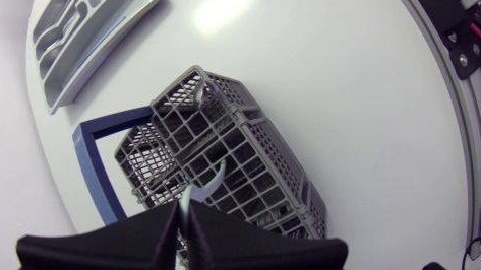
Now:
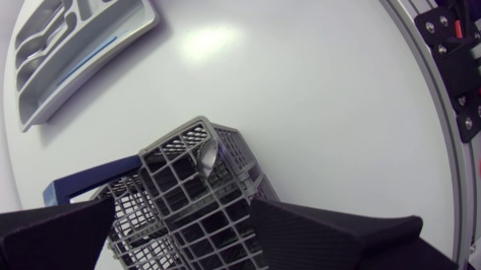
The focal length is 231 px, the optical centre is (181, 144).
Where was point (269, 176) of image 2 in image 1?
[274, 120]
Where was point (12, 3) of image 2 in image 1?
[22, 3]
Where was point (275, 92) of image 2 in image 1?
[270, 45]
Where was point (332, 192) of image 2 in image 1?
[334, 132]
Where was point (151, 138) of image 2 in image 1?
hidden
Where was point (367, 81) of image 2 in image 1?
[356, 26]
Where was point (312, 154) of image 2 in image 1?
[311, 98]
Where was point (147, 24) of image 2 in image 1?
[151, 1]
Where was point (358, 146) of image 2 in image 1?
[354, 87]
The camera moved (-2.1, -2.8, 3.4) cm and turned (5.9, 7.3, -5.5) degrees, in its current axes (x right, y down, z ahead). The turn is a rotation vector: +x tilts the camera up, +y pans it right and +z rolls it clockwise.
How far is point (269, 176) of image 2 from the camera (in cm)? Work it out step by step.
Match in image 1: (274, 120)
Lens distortion: too large to triangulate
Estimated depth ≈ 25.5 cm
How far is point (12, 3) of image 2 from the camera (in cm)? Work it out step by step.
Match in image 1: (22, 3)
Lens distortion: too large to triangulate
Estimated depth ≈ 70.4 cm
